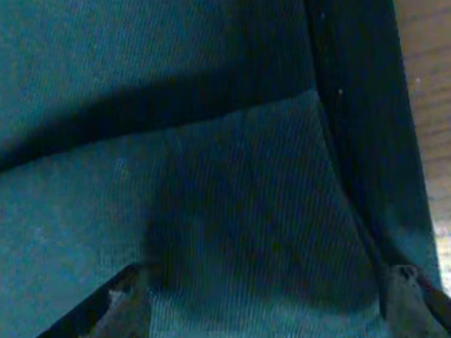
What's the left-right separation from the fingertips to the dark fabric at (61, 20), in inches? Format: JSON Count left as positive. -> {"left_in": 1.9}
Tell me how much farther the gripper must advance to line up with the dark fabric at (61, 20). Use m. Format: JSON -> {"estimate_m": 0.036}
